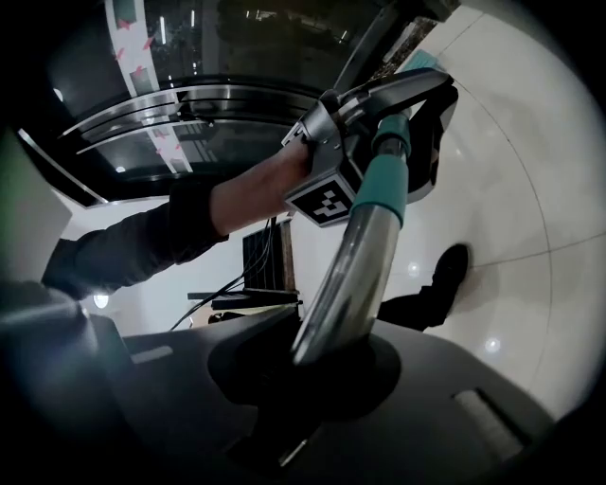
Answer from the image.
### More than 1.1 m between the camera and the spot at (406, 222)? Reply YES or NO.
NO

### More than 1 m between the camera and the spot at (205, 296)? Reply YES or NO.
YES

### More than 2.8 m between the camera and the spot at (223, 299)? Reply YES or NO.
NO

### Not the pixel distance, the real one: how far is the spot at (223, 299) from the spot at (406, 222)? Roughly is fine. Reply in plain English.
Just about 2.5 m.

